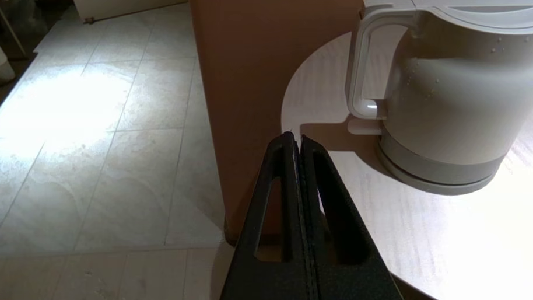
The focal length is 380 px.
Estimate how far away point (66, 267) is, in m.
1.13
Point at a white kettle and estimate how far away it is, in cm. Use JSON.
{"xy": [462, 75], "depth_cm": 32.9}
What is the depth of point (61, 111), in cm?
163.2
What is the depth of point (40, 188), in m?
1.34
